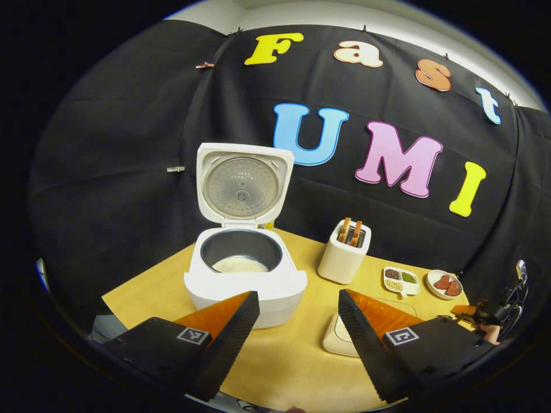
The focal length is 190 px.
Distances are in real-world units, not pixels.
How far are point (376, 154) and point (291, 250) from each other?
56.0 centimetres

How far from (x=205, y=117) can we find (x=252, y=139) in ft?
1.09

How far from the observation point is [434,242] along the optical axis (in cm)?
59.1

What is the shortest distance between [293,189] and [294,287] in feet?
1.91

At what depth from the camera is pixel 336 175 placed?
0.73m

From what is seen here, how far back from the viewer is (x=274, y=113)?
75.2 centimetres

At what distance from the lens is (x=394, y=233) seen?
67.1 centimetres

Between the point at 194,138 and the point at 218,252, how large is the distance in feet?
2.43

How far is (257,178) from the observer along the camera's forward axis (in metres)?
0.47

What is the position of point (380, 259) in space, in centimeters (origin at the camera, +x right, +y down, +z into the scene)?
(44.8, 26.1, 66.6)

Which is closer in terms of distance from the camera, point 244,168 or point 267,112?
point 244,168

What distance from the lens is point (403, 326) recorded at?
2.49 inches

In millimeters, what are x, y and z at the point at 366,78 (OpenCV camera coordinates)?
(364, -637, 529)

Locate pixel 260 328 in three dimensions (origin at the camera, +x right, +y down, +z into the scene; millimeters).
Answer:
(-42, 302, 320)

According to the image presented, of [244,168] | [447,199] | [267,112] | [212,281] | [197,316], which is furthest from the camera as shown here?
[267,112]

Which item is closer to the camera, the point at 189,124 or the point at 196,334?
the point at 196,334

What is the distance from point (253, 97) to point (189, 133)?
40.6 centimetres

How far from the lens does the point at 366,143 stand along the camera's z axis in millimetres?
636

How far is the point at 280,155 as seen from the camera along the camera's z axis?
43.3 centimetres

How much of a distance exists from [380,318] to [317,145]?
0.75m

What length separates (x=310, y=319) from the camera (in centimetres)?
38.6

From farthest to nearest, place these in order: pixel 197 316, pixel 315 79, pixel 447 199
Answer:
pixel 315 79 > pixel 447 199 > pixel 197 316

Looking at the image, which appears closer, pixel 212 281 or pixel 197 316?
pixel 197 316
